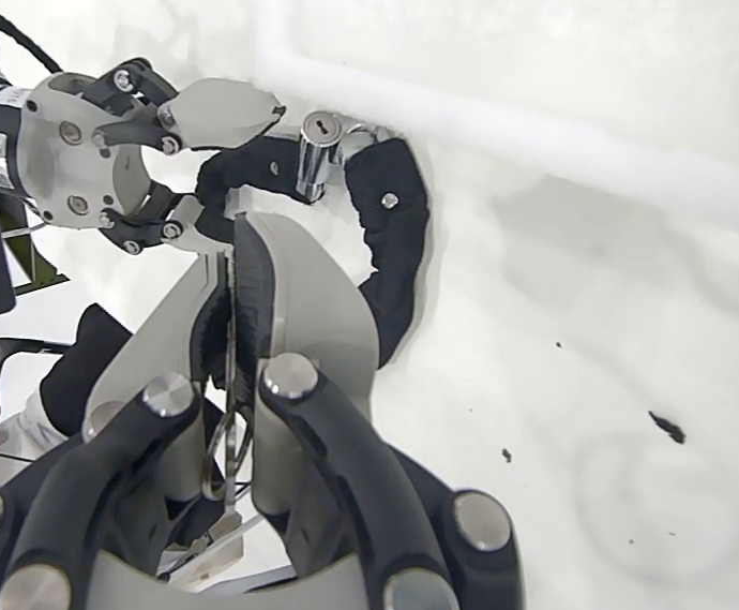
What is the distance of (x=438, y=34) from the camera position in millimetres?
176

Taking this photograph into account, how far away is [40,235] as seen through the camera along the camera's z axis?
58.8 cm

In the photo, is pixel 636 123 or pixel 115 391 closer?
pixel 115 391

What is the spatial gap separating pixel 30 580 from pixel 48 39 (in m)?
0.528

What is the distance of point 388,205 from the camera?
24.3 centimetres

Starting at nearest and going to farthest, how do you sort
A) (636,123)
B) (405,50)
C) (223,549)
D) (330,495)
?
(330,495), (636,123), (405,50), (223,549)

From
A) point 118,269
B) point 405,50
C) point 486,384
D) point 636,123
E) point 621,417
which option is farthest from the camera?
point 118,269

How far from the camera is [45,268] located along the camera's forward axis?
101.5cm

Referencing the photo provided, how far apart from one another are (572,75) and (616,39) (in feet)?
0.047

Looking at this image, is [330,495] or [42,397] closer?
[330,495]

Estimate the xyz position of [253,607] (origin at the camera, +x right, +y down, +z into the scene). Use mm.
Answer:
(-13, 35, 59)

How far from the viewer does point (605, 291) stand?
218 millimetres

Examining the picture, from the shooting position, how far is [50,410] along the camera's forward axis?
0.801 metres

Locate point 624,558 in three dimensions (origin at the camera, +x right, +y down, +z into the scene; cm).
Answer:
(11.1, 11.1, 25.8)

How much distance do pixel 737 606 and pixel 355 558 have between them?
0.779ft

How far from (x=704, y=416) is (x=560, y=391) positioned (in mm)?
51

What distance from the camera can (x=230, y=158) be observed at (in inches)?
9.98

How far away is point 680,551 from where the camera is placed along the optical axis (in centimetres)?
24.0

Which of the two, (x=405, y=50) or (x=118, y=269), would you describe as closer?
(x=405, y=50)

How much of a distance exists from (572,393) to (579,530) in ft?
0.231

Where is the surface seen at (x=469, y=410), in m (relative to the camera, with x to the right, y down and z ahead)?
(0.047, 0.053, 0.279)

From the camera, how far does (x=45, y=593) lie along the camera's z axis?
5.2cm

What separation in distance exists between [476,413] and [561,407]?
0.143 ft
